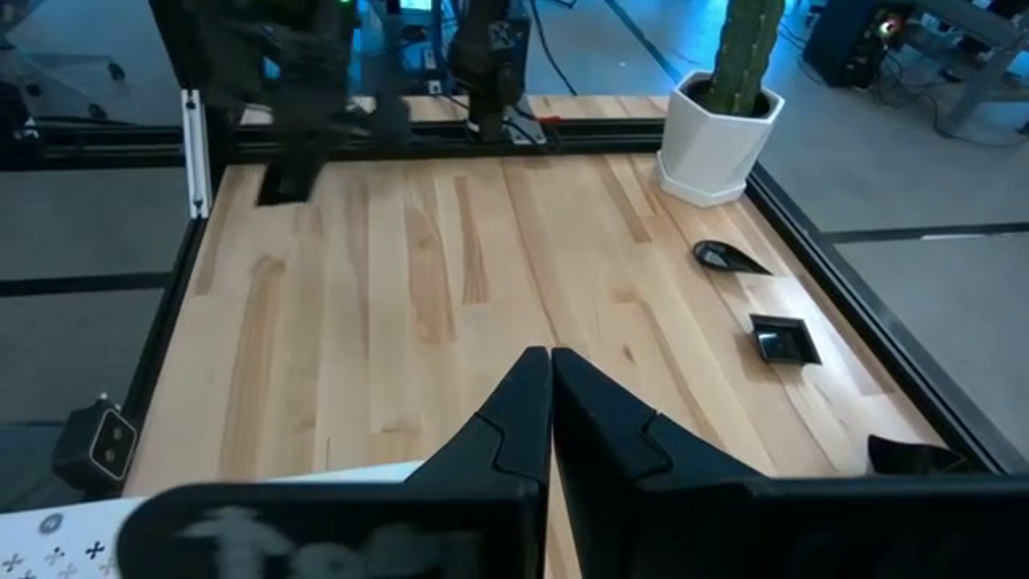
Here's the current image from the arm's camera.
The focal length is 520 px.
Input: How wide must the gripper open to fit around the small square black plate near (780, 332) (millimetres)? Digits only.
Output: 62
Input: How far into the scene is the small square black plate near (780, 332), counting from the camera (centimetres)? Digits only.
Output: 56.6
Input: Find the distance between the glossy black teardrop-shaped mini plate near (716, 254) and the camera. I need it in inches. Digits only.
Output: 25.5
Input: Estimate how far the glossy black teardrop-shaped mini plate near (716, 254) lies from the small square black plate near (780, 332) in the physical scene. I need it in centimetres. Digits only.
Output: 12.8
